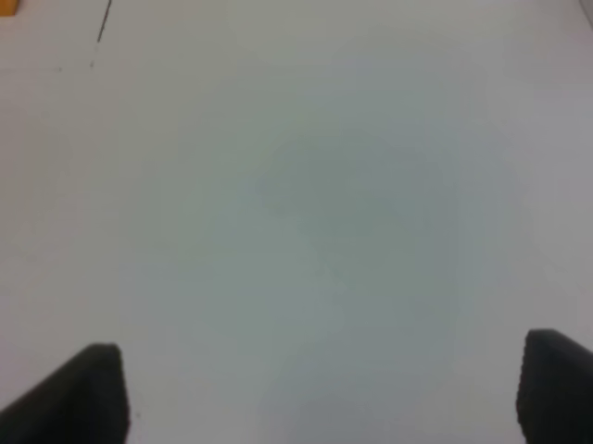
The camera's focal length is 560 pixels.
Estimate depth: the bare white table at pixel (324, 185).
~43.2 centimetres

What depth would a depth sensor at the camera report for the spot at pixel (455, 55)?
~52.0 centimetres

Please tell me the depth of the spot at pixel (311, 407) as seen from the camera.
~33.4 centimetres

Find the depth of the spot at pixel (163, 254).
~39.2 centimetres

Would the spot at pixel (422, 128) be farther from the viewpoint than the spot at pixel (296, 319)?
yep

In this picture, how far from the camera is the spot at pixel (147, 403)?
~33.3 centimetres

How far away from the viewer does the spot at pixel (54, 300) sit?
~37.0 centimetres

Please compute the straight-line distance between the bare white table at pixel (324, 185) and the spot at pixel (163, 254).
~13.1 centimetres

